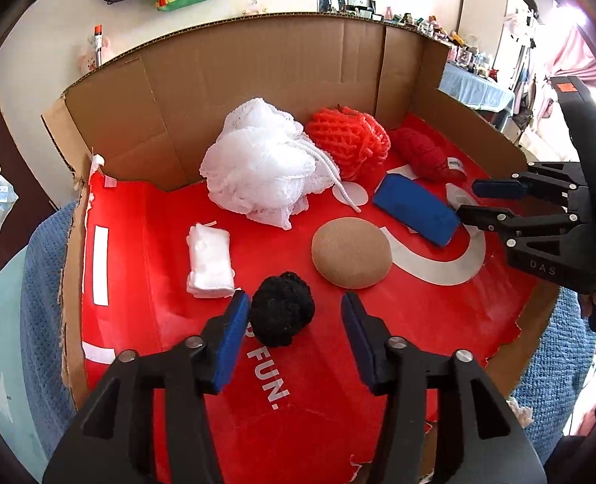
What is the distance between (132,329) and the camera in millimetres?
105

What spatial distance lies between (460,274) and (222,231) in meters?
0.186

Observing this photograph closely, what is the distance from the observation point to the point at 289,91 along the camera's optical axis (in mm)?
174

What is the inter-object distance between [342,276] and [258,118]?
11.7cm

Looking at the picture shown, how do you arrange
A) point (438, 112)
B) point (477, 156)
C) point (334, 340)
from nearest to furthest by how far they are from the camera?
point (334, 340)
point (477, 156)
point (438, 112)

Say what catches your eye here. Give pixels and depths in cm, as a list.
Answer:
- red mat (152, 299): 12.4 cm
- black pom-pom (283, 312): 11.3 cm

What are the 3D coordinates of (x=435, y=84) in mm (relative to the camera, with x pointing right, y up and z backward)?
(163, 184, -195)

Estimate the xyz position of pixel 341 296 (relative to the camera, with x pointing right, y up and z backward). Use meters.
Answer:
(0.028, -0.035, -0.146)

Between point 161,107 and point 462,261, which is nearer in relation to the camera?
point 161,107

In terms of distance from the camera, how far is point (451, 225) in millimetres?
163

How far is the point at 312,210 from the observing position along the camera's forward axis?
0.602 feet

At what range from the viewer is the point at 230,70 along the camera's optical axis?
0.453 feet

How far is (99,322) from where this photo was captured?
9.2cm

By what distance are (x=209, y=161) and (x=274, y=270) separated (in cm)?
8.8

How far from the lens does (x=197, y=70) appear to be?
126 mm

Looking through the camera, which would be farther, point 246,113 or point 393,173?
point 393,173

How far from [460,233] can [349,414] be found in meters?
0.173

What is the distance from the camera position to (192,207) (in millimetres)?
186
